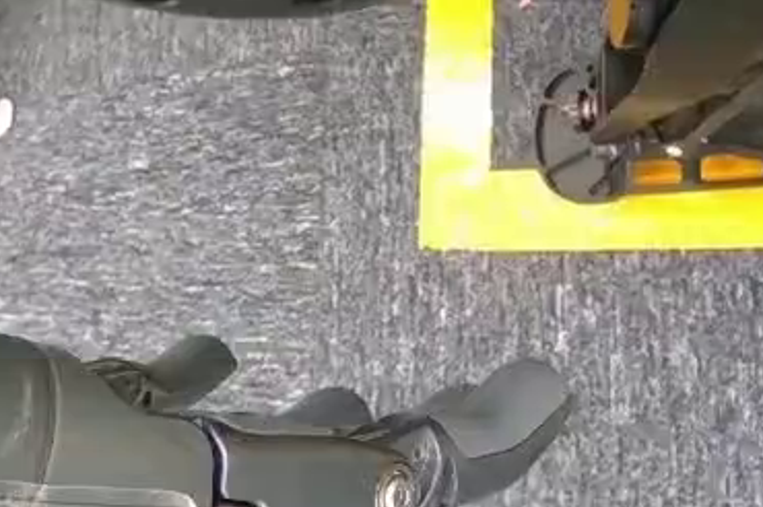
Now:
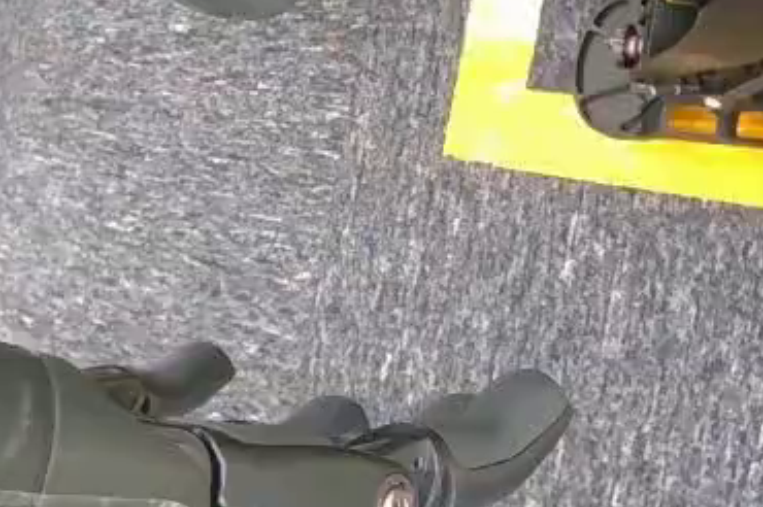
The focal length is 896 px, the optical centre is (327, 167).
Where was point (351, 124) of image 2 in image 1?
[323, 232]
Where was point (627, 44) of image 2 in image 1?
[582, 107]
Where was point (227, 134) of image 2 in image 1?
[200, 262]
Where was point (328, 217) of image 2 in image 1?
[314, 328]
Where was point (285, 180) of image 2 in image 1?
[265, 298]
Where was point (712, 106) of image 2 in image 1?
[674, 154]
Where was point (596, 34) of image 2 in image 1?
[549, 105]
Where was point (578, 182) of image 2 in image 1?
[557, 253]
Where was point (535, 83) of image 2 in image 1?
[498, 163]
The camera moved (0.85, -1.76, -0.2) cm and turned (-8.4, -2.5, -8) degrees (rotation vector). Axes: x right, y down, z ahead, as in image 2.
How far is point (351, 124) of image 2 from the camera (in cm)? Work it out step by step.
Match in image 1: (323, 232)
Lens distortion: small
Corrected for the turn = (323, 232) rotated by (8.4, 2.5, 8) degrees = (362, 102)
Disparity in y = 102 - 124 = -22 px
Pixels from centre = 102 - 167 = -65 px
Depth = (focal length * move down - pixels from centre * move ahead) / disparity = (896 * (-1.76) - (-65) * (-0.2)) / (-22) = (-1576.96 - 13) / (-22) = -1589.96 / (-22) = 72.3 cm
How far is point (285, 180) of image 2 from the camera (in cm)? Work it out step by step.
Match in image 1: (265, 298)
Lens distortion: small
Corrected for the turn = (265, 298) rotated by (8.4, 2.5, 8) degrees = (296, 159)
Disparity in y = 159 - 180 = -21 px
Pixels from centre = 159 - 167 = -8 px
Depth = (focal length * move down - pixels from centre * move ahead) / disparity = (896 * (-1.76) - (-8) * (-0.2)) / (-21) = (-1576.96 - 1.6) / (-21) = -1578.56 / (-21) = 75.2 cm
